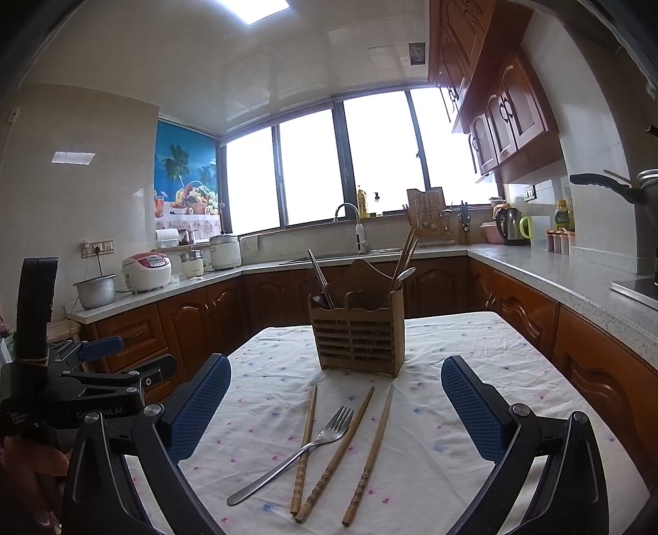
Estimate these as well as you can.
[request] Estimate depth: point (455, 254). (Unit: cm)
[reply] Somewhere near 123.6 cm.
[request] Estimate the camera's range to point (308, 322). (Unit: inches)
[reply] That's 62.1 in.
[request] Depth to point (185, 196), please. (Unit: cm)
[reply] Approximately 188.9 cm.
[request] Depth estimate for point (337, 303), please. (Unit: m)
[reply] Around 0.460 m.
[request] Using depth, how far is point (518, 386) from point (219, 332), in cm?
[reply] Looks like 149.6 cm.
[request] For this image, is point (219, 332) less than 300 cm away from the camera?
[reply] yes
